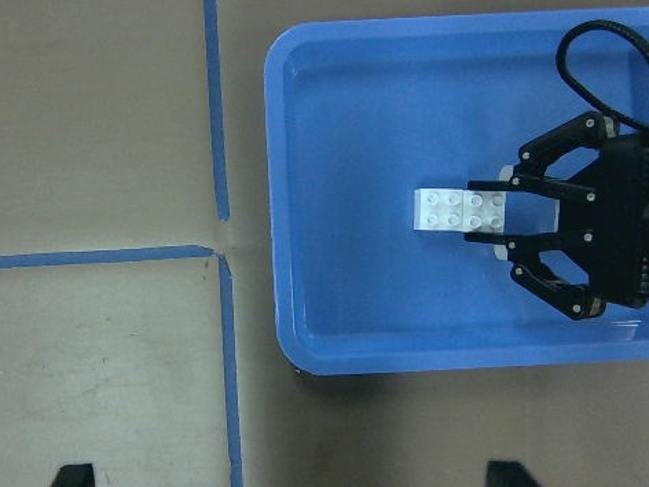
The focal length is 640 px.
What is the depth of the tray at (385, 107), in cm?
48.5
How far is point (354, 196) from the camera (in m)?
0.51
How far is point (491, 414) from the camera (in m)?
0.52
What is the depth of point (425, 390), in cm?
51.9
